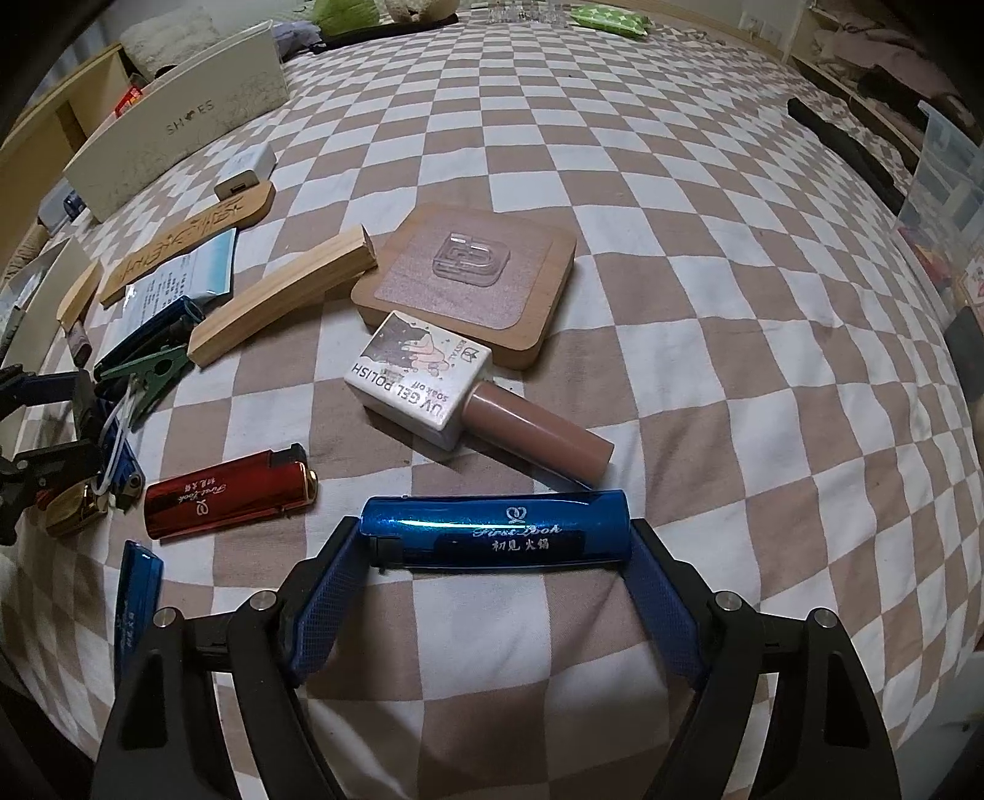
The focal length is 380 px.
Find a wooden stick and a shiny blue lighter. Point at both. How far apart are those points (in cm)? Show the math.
Wooden stick: at (299, 284), depth ≈ 12.7 cm
Shiny blue lighter: at (575, 528), depth ≈ 10.1 cm
Gap in the image plane ≈ 12.9 cm
Depth gap = 12.7 - 10.1 = 2.6 cm
Straight-line distance = √(gap in the image plane² + depth gap²) = √(12.9² + 2.6²) = 13.2 cm
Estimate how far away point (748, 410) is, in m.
0.123
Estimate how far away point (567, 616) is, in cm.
9.9
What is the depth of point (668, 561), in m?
0.085
